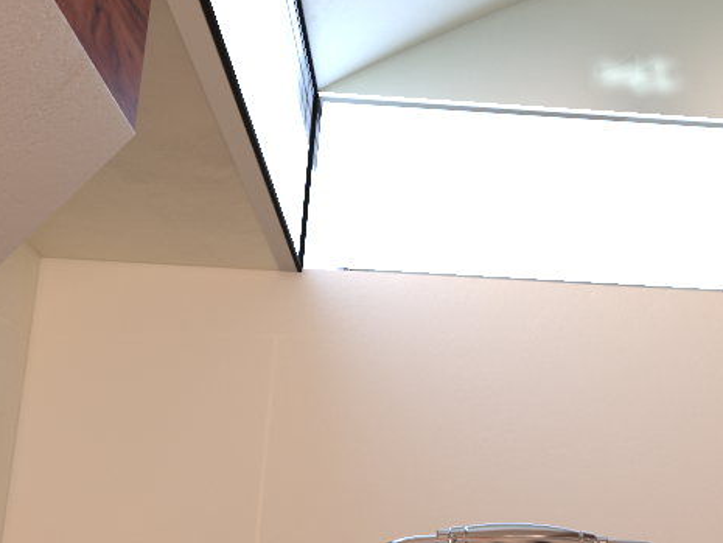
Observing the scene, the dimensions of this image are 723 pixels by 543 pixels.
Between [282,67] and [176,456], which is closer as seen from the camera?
[282,67]

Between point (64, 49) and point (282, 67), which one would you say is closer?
point (64, 49)

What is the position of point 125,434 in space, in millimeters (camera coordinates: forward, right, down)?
(4288, -711, 498)

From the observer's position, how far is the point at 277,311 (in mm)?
4370

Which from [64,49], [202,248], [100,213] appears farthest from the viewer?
[202,248]

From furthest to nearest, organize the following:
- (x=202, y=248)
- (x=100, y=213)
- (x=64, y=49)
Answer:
1. (x=202, y=248)
2. (x=100, y=213)
3. (x=64, y=49)

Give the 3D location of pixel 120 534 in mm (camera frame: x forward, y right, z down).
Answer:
(4219, -716, 789)

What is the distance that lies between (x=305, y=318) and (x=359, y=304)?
0.57ft

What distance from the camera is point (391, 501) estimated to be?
421 cm

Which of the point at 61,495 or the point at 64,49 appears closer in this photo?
the point at 64,49

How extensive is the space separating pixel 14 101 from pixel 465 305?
2.84 meters

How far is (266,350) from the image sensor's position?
434 cm

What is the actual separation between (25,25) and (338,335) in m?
2.88

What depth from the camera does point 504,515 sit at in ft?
13.7

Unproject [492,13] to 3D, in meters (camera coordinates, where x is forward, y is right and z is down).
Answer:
(4.64, 0.44, -0.86)

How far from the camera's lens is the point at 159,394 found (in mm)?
4315

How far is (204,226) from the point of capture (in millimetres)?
3916

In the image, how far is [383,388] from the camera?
14.1 feet

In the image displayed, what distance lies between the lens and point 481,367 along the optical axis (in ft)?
14.1

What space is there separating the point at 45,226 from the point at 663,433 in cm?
194

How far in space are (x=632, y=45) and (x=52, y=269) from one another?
6.61 feet

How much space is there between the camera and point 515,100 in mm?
4546

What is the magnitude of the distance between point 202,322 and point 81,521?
2.29 feet
